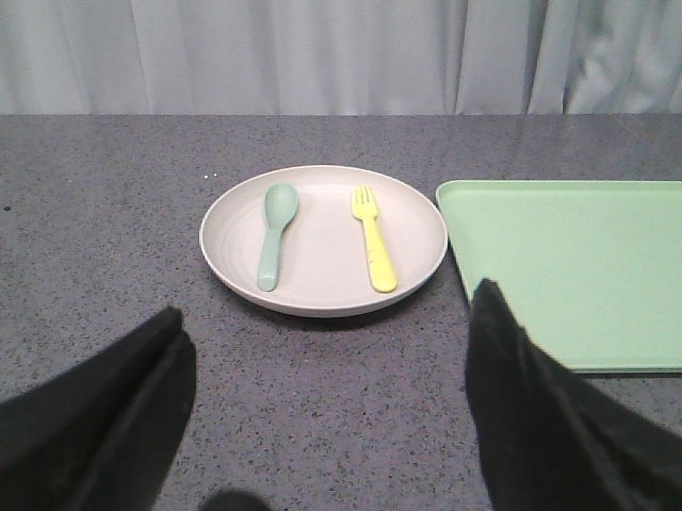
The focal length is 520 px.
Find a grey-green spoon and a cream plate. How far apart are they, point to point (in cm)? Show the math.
Grey-green spoon: at (274, 231), depth ~ 49.9 cm
Cream plate: at (323, 237), depth ~ 51.1 cm
Difference across the image ~ 4.7 cm
Depth difference = 51.1 - 49.9 = 1.2 cm
Distance = sqrt(difference across the image**2 + depth difference**2) = sqrt(4.7**2 + 1.2**2) = 4.9 cm
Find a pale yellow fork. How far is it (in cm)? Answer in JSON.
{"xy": [375, 250], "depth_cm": 47.8}
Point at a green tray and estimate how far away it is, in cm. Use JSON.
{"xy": [565, 273], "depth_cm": 47.9}
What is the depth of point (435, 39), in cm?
71.8
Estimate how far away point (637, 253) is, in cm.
50.8
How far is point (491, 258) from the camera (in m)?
0.49
